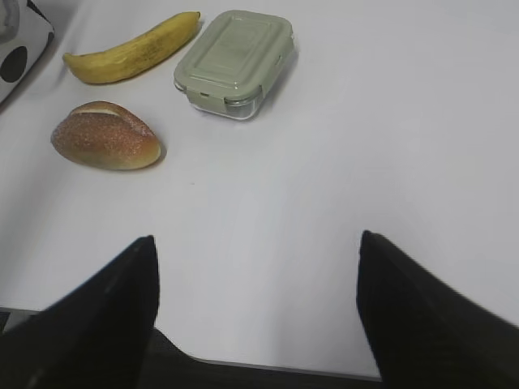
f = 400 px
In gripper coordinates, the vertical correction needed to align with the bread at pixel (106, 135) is 5 centimeters down.
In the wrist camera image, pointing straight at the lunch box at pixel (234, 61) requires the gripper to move up.
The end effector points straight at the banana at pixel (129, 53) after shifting 15 centimeters left and 1 centimeter up.
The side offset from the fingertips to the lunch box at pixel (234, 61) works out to 2 centimeters left.
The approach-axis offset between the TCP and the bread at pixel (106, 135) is 28 centimeters.
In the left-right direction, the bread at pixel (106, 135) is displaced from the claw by 14 centimeters left.
